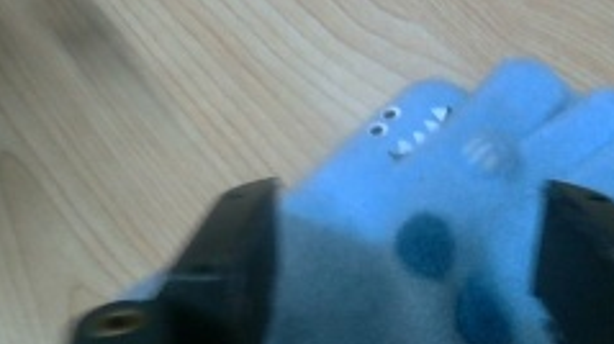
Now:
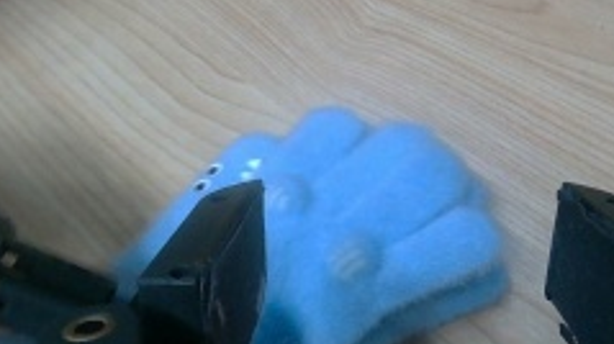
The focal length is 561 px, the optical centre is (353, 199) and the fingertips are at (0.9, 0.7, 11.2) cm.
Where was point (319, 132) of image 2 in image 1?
[518, 87]
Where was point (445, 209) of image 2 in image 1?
out of view
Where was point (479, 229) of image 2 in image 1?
out of view
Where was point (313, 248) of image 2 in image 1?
[518, 221]
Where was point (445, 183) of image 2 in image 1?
out of view
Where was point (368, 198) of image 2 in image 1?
[588, 174]
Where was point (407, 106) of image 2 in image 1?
[604, 70]
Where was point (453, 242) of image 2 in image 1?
out of view
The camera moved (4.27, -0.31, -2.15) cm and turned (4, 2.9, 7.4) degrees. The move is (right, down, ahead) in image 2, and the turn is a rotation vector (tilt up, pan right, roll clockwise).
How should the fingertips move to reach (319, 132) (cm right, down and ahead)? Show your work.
In image 1: (518, 87)
Lens distortion: small
Corrected for the turn = (518, 87) rotated by (-4, -2.9, -7.4) degrees = (473, 110)
Parallax in x = 473 − 319 = 154 px
Pixels from centre = 473 − 353 = 120 px
Depth = (focal length × move right − pixels from centre × move ahead) ÷ parallax = (561 × 4.27 − 120 × (-2.15)) ÷ 154 = (2395.47 − (-258)) ÷ 154 = 2653.47 ÷ 154 = 17.2 cm
Right of the camera = (x − centre x) × depth ÷ focal length = (319 − 353) × 17.2 ÷ 561 = -1.0 cm
Down from the camera = (y − centre y) × depth ÷ focal length = (132 − 199) × 17.2 ÷ 561 = -2.1 cm
Offset = (right, down, depth) − fingertips = (-1.0, -2.1, 17.2) − (0.9, 0.7, 11.2) = (-1.9, -2.8, 6.0) cm
Between the fingers? no
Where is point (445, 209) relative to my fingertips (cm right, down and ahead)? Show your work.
In image 1: out of view, so can't triangulate
Estimated depth ≈ 15.2 cm
Right of the camera = (x − centre x) × depth ÷ focal length = (445 − 353) × 15.2 ÷ 561 = 2.5 cm
Down from the camera = (y − centre y) × depth ÷ focal length = (209 − 199) × 15.2 ÷ 561 = 0.3 cm
Offset = (right, down, depth) − fingertips = (2.5, 0.3, 15.2) − (0.9, 0.7, 11.2) = (1.6, -0.4, 4.0) cm
Between the fingers? no
